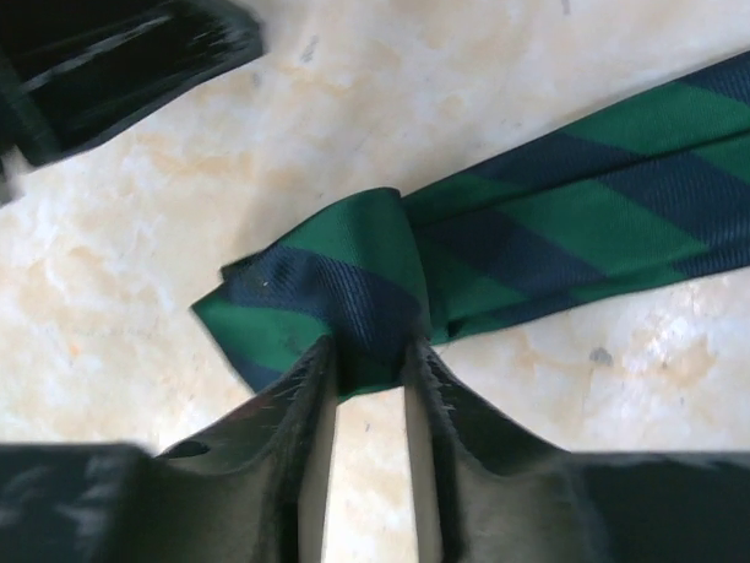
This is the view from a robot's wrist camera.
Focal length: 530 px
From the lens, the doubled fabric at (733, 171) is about 15.4 cm away.
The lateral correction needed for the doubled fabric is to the right.
